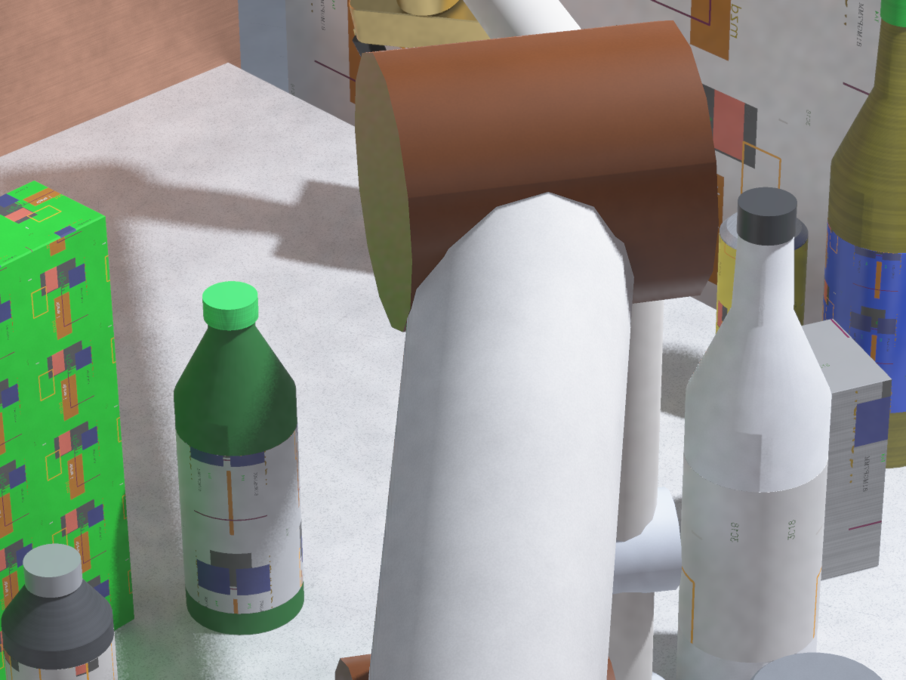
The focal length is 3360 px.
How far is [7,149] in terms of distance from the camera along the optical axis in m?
2.37

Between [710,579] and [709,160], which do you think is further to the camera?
[710,579]

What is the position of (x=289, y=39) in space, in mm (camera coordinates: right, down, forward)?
(-124, -228, 2552)

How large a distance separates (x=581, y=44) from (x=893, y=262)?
0.75 metres

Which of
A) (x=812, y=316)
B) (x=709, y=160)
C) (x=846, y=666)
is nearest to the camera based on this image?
(x=709, y=160)

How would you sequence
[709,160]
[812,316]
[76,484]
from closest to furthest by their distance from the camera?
[709,160] → [76,484] → [812,316]

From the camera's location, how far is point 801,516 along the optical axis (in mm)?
1757

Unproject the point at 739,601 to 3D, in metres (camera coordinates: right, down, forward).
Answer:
(0.152, 0.138, 1.778)

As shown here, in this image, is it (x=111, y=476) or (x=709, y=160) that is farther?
(x=111, y=476)

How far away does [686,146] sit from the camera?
1.21 m

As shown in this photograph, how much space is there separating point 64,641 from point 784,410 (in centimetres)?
39.0

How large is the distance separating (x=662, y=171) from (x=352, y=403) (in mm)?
899

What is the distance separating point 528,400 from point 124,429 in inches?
36.99

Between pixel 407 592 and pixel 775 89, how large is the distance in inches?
43.02

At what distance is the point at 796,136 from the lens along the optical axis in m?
2.18

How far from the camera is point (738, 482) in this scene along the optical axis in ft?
5.71

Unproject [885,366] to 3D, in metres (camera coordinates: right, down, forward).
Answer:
(0.256, 0.016, 1.988)

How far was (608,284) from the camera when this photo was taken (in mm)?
1202

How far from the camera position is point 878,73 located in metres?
1.92

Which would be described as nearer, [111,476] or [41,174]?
[111,476]

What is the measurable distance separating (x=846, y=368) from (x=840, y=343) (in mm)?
27

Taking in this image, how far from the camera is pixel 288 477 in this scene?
1.85 m

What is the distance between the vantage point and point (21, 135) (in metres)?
2.38
